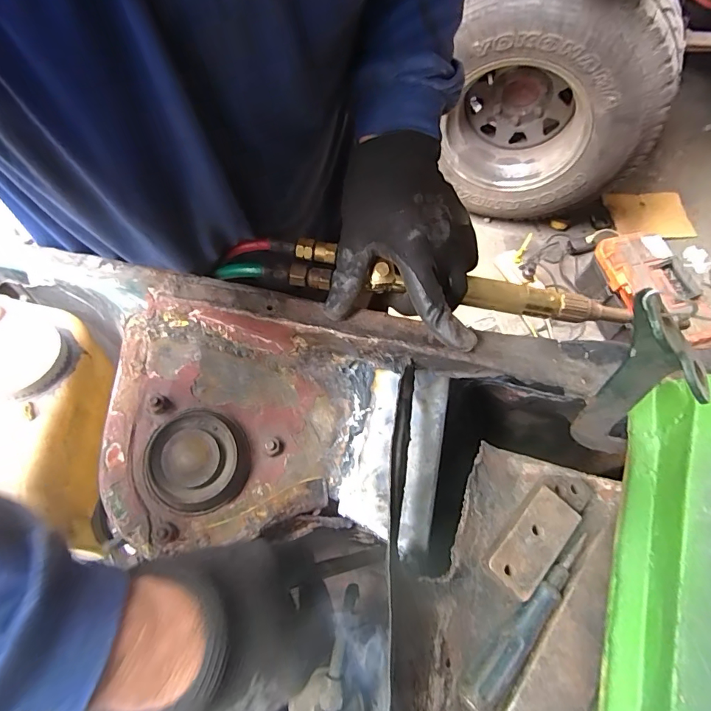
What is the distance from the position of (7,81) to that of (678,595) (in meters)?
0.401

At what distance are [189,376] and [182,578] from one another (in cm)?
17.5

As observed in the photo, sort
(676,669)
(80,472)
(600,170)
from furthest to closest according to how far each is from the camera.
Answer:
(600,170) > (80,472) > (676,669)

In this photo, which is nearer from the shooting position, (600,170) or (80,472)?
(80,472)

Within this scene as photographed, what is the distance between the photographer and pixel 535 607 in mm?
332

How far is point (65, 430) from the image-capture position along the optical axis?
337mm

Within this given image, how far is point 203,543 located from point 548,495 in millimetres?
279

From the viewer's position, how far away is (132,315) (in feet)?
1.206

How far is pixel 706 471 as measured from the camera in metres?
0.257

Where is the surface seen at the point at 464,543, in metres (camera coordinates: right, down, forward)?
(0.088, 0.155, 0.359)

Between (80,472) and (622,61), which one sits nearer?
(80,472)

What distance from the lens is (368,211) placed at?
1.114 ft

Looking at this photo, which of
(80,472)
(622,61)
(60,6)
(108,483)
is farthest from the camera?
(622,61)

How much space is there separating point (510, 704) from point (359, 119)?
17.75 inches

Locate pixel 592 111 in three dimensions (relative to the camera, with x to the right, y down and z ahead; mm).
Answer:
(615, -638, 1165)

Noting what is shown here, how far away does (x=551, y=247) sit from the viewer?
5.097 feet

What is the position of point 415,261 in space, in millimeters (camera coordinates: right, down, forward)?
(42, -69, 319)

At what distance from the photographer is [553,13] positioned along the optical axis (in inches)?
39.53

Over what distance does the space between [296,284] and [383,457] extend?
0.169 meters

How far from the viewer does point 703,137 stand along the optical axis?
184.4 centimetres

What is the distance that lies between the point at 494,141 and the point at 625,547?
4.904 feet

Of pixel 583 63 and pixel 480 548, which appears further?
pixel 583 63

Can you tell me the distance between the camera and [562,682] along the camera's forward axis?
1.034ft
